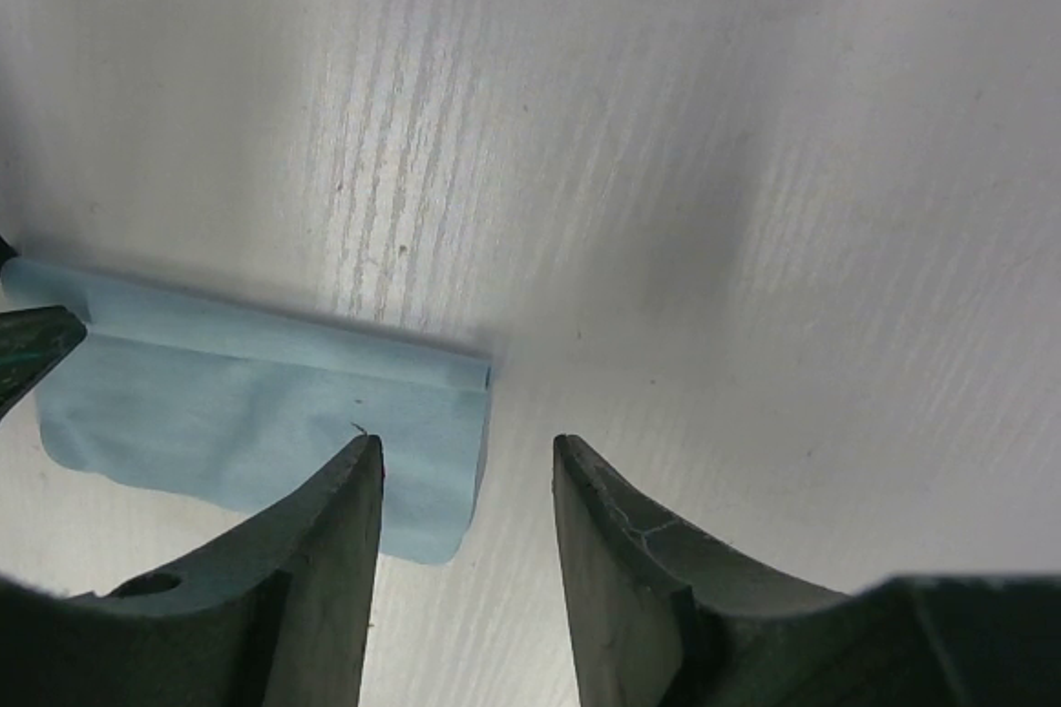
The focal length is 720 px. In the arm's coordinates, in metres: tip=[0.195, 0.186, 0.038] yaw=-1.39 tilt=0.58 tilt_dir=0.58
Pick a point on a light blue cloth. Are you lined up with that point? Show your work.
Light blue cloth: at (194, 397)
Going straight down, the gripper lands at: (498, 393)
Gap right in the picture: about -0.087 m
Gap up in the picture: about -0.009 m
Picture right, in the arm's axes = (cos(yaw), sin(yaw)) = (cos(-1.39), sin(-1.39)) = (0.180, -0.984)
Picture up, in the arm's axes = (-sin(yaw), cos(yaw)) = (0.984, 0.180)
Move = gap right * picture right + gap up * picture up = -0.087 * (0.180, -0.984) + (-0.009) * (0.984, 0.180) = (-0.025, 0.084) m
Goal = tip + move = (0.195, 0.186) + (-0.025, 0.084) = (0.170, 0.270) m
Length of the move = sqrt((-0.025)^2 + 0.084^2) = 0.088 m
Lined up (within 0.02 m)? 0.088 >= 0.02, so no
